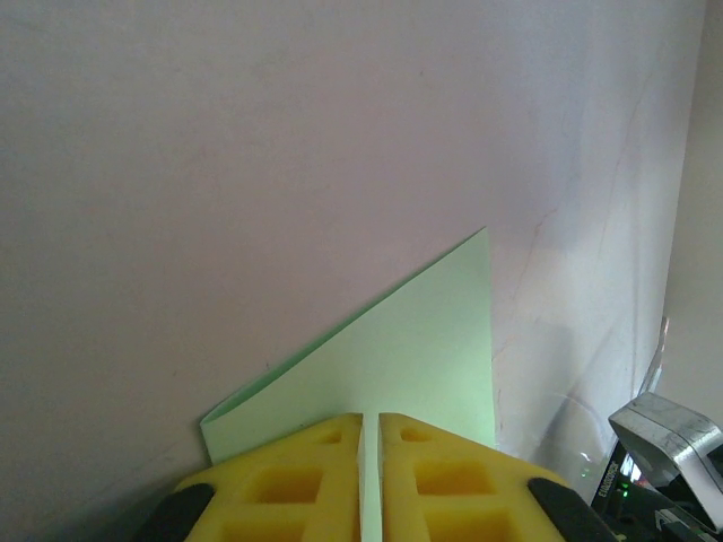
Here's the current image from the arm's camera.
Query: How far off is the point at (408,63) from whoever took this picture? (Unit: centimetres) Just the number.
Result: 9.3
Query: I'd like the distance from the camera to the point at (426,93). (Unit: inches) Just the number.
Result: 3.9
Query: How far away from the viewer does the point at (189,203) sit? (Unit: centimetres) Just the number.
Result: 6.2
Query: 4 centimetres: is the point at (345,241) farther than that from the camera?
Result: Yes
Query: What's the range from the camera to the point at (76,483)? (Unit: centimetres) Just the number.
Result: 5.6
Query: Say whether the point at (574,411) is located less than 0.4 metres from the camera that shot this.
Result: Yes
